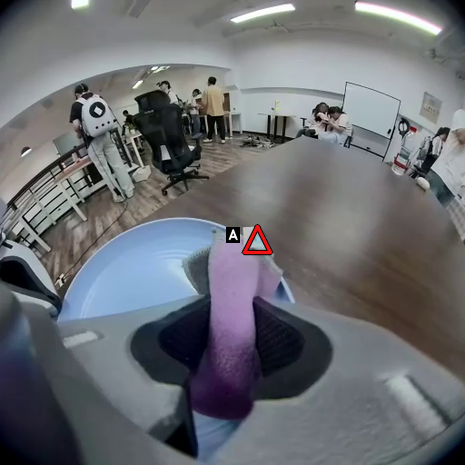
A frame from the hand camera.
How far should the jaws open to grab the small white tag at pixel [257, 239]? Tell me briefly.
Around 0.8 inches across.
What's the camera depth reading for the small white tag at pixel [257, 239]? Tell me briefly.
Close to 4.6 inches.
